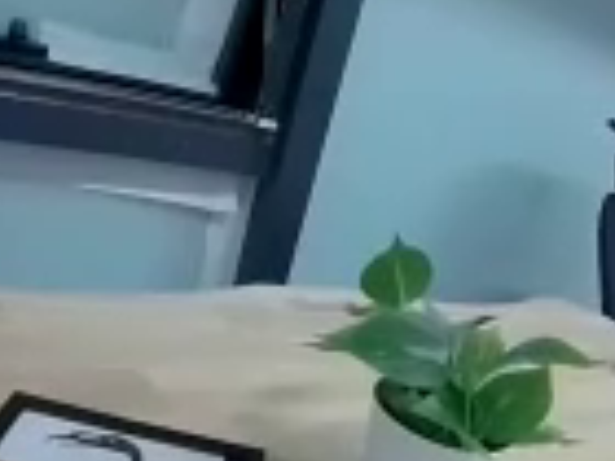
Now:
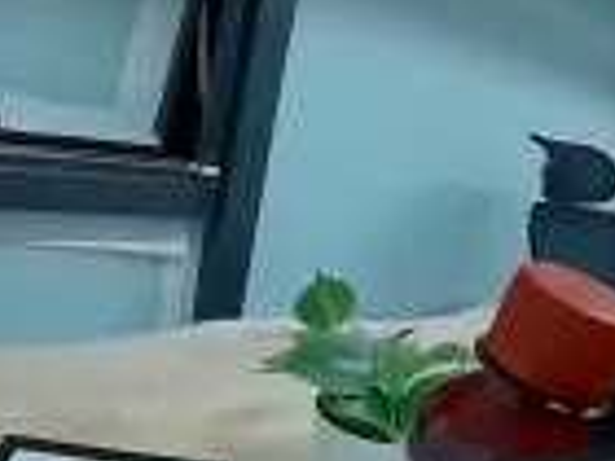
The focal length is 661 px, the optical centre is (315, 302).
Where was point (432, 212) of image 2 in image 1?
[494, 195]
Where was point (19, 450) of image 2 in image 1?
[27, 412]
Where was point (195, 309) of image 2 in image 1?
[238, 271]
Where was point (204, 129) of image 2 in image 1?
[265, 81]
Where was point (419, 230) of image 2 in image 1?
[479, 212]
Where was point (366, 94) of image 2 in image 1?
[440, 60]
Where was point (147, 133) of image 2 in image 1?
[204, 80]
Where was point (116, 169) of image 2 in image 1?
[169, 114]
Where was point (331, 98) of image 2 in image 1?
[403, 61]
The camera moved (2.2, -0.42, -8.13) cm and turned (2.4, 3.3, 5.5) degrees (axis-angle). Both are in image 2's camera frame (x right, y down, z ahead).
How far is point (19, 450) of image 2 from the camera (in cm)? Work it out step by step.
In image 1: (27, 412)
Lens distortion: too large to triangulate
Estimated depth ≈ 54.7 cm
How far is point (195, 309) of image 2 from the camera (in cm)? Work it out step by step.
In image 1: (238, 271)
Lens distortion: small
Corrected for the turn = (238, 271) rotated by (-2.4, -3.3, -5.5) degrees = (198, 308)
Shift in x = 198 - 195 = 3 px, too small to triangulate
Estimated depth ≈ 131.7 cm
